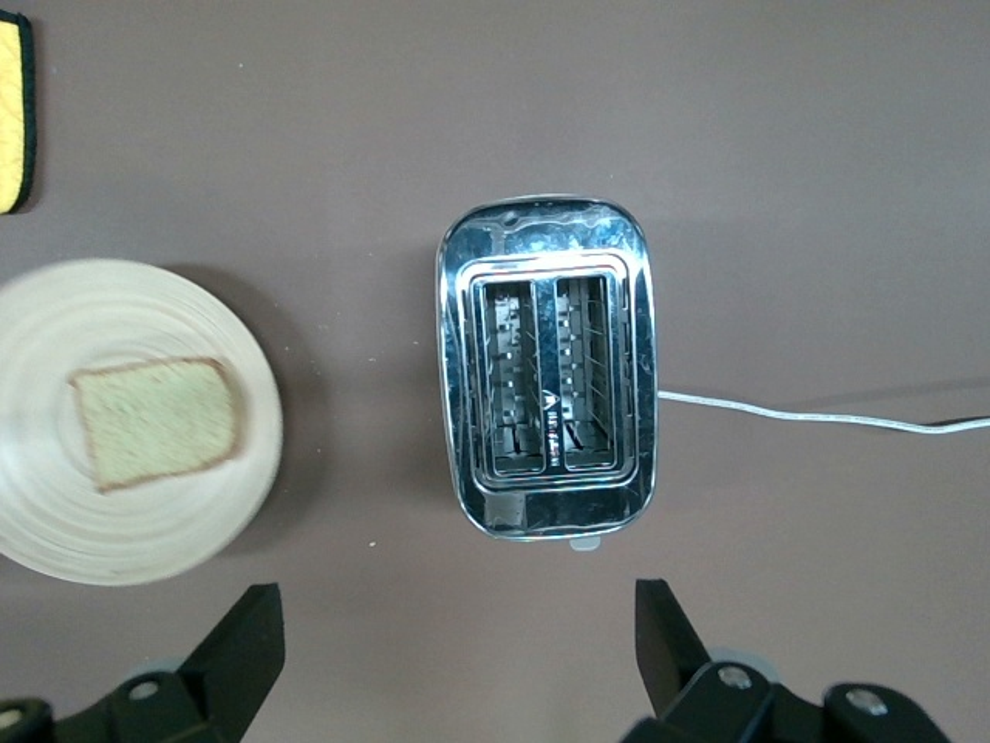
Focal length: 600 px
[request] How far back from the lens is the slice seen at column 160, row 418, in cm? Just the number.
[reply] 59.8
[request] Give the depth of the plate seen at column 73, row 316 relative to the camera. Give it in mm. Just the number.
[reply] 574
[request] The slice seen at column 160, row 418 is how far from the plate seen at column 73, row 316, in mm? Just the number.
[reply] 125
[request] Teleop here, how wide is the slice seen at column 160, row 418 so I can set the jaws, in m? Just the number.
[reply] 0.153
